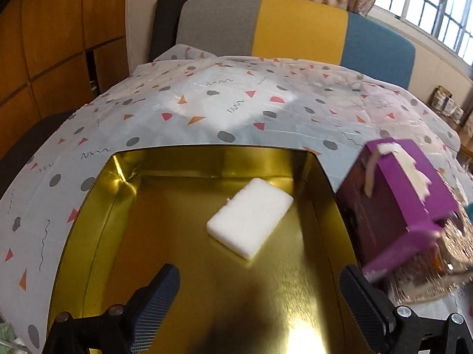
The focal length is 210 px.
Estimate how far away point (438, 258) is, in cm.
14.1
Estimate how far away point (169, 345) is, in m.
0.152
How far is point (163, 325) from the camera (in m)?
0.163
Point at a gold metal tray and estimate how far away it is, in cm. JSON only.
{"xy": [97, 202], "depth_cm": 20.8}
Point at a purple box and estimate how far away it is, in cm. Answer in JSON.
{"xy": [400, 206], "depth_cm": 13.5}
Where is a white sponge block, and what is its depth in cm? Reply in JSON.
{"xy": [249, 218], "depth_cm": 22.6}
